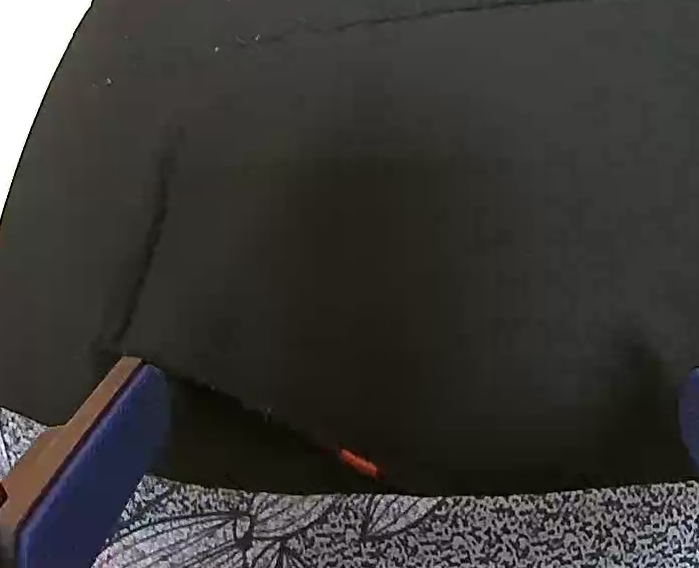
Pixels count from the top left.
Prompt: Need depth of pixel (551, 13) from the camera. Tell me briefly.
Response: The range from the camera to pixel (551, 13) is 18.0 centimetres.

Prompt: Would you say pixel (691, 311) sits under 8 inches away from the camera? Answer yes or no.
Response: Yes

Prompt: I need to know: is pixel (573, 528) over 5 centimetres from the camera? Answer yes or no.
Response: Yes

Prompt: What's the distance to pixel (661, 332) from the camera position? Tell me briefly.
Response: Pixel (661, 332) is at a depth of 13.8 centimetres.

